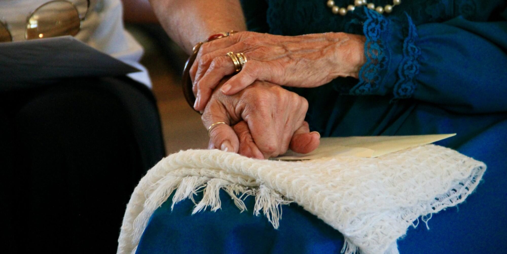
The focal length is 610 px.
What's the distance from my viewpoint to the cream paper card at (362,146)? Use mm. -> 512 millimeters
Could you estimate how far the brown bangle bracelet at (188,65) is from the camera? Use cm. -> 60.6 centimeters
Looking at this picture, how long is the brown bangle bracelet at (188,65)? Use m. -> 0.072 meters
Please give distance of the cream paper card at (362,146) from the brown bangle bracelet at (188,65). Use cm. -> 19.8 centimeters
